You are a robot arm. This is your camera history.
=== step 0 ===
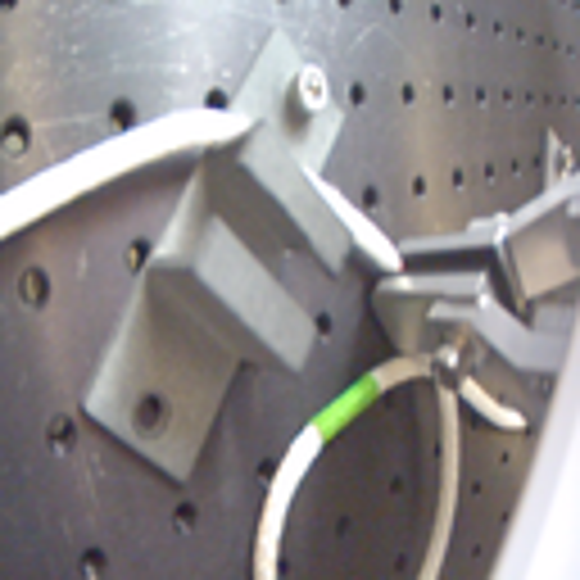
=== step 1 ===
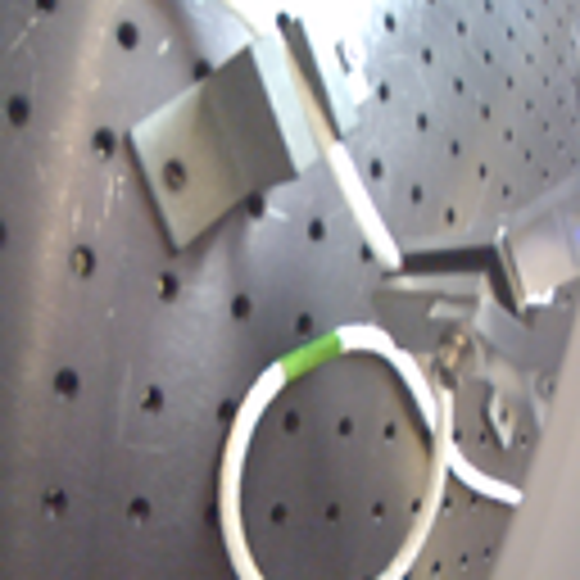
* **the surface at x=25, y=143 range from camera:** 10.4 centimetres
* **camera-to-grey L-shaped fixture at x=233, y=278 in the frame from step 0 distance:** 8.6 centimetres
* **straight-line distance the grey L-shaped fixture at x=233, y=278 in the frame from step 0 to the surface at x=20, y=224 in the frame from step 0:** 4.4 centimetres
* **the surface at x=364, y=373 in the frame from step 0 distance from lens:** 14.4 centimetres
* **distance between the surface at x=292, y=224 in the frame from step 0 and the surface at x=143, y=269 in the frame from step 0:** 3.4 centimetres
